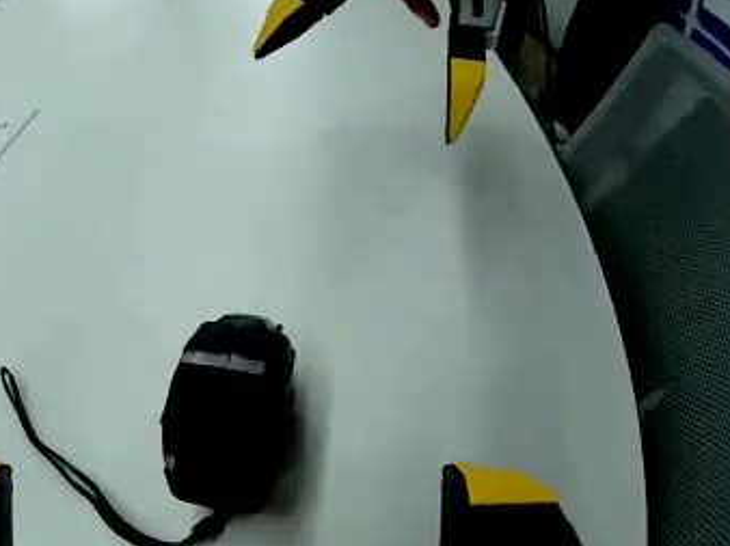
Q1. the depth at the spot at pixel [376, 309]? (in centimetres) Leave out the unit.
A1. 29

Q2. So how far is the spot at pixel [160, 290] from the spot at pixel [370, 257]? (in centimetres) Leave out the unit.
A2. 14

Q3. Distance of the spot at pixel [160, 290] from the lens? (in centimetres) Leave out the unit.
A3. 28

